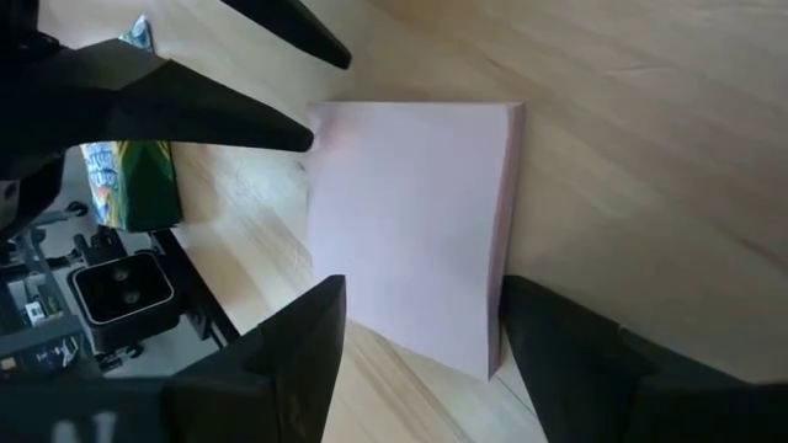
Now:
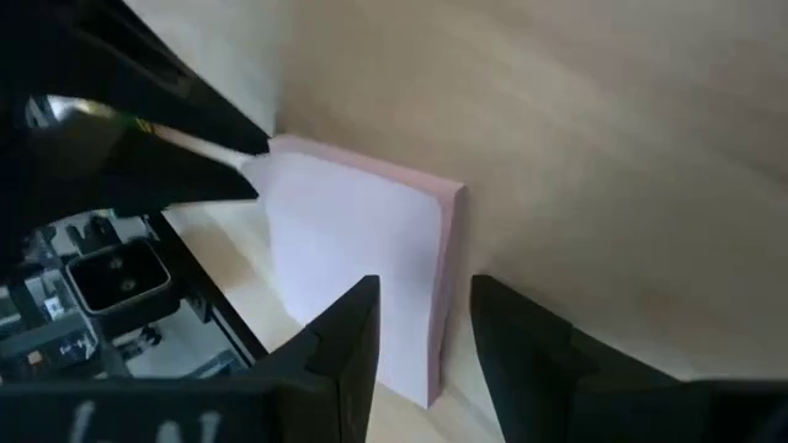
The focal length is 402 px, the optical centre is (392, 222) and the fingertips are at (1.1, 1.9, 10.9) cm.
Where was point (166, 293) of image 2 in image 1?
[169, 308]
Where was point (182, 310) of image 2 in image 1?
[181, 326]
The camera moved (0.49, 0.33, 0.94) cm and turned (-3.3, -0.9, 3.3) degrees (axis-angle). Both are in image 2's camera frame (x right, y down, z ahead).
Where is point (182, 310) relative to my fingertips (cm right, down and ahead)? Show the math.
In image 1: (181, 326)
Lens distortion: small
With the camera's turn undone = (181, 326) rotated by (3.3, 0.9, -3.3) degrees = (197, 312)
Shift in x = 197 − 182 = 15 px
Pixels from centre = 197 − 392 = -195 px
Depth = (focal length × move right − pixels from centre × move ahead) ÷ shift = (402 × 0.49 − (-195) × 0.94) ÷ 15 = (196.98 − (-183.3)) ÷ 15 = 380.28 ÷ 15 = 25.4 cm
Right of the camera = (x − centre x) × depth ÷ focal length = (182 − 392) × 25.4 ÷ 402 = -13.3 cm
Down from the camera = (y − centre y) × depth ÷ focal length = (310 − 222) × 25.4 ÷ 402 = 5.6 cm
From the fingertips = (right, down, depth) − fingertips = (-13.3, 5.6, 25.4) − (1.1, 1.9, 10.9) = (-14.4, 3.7, 14.5) cm
Between the fingers? no
